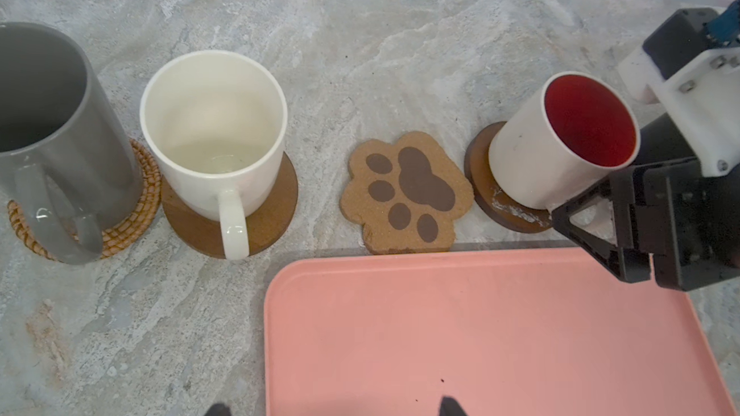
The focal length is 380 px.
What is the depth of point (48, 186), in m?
0.207
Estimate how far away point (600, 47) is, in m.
0.458
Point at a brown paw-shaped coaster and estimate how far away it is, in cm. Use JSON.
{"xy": [410, 191], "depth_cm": 33.8}
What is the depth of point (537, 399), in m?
0.292
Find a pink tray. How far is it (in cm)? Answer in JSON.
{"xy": [573, 359], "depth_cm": 30.8}
